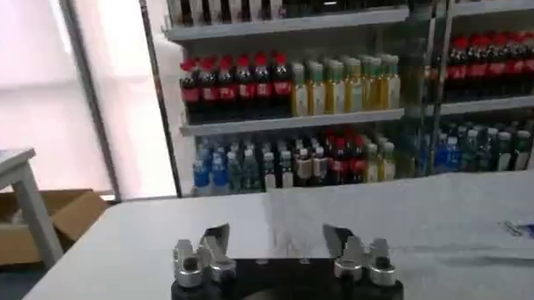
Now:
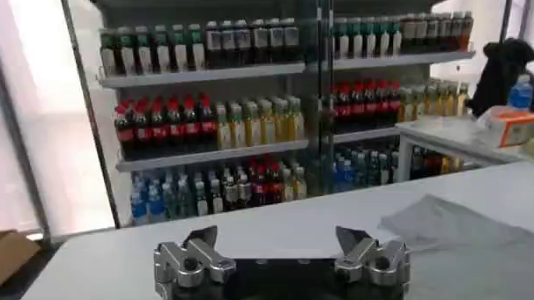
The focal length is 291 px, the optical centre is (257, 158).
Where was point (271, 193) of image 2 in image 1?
[351, 171]
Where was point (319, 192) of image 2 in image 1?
[413, 174]
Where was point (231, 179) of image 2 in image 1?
[304, 151]
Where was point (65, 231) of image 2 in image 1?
[134, 195]
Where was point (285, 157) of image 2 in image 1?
[370, 129]
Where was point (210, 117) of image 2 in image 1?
[284, 77]
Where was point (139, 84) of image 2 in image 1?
[207, 35]
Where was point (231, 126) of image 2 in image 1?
[309, 89]
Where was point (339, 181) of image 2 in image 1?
[440, 163]
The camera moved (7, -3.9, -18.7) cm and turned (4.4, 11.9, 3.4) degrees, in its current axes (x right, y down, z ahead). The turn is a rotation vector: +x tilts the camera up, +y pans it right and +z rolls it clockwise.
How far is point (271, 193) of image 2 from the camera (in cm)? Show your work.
Match in image 1: (351, 171)
Lens distortion: small
With the camera's turn undone = (351, 171) rotated by (-4.4, -11.9, -3.4) degrees = (289, 189)
Disparity in x = 289 - 271 = 18 px
Pixels from centre = 289 - 257 = 32 px
Depth = (focal length * move right - pixels from centre * move ahead) / disparity = (291 * 7 - 32 * (-18.7)) / 18 = (2037 - (-598.4)) / 18 = 2635.4 / 18 = 146.4 cm
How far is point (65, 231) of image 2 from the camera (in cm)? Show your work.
Match in image 1: (134, 195)
Lens distortion: small
With the camera's turn undone = (134, 195) rotated by (-4.4, -11.9, -3.4) degrees = (56, 234)
Disparity in x = 56 - 65 = -9 px, too small to triangulate
Depth ~ 189.5 cm
